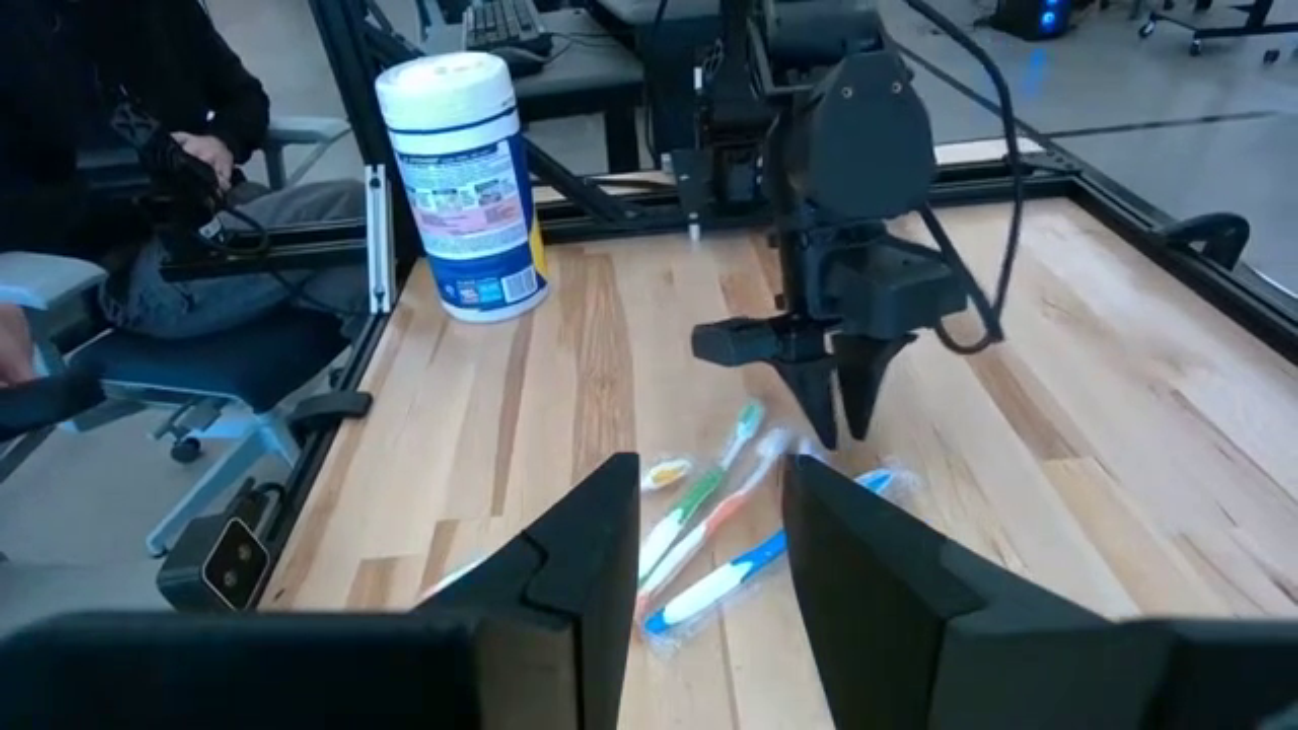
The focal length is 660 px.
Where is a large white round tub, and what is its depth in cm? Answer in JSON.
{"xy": [463, 187], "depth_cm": 53.3}
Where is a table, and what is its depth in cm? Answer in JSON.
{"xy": [467, 447], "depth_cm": 48.9}
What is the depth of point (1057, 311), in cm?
56.6
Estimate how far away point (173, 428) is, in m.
1.24
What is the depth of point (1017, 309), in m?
0.57
